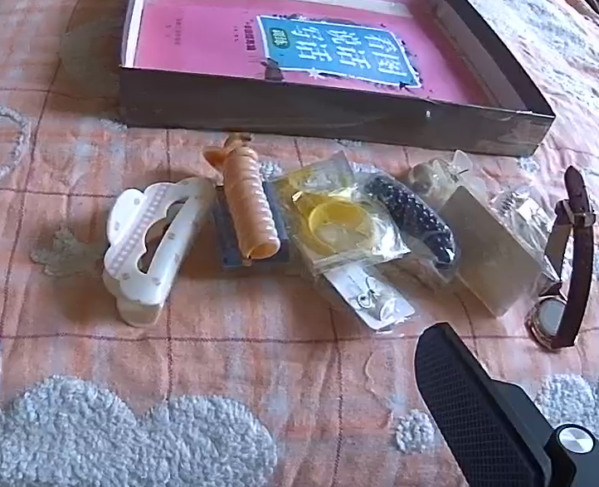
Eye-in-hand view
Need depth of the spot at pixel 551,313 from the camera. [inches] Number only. 11.1
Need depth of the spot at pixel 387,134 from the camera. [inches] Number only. 12.7
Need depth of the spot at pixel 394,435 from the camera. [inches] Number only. 8.9
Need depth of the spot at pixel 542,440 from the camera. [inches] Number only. 3.0
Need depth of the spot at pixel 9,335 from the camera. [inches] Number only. 7.7
